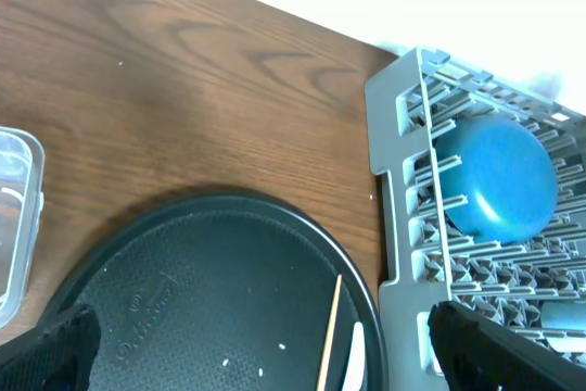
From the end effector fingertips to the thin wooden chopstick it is 347 mm.
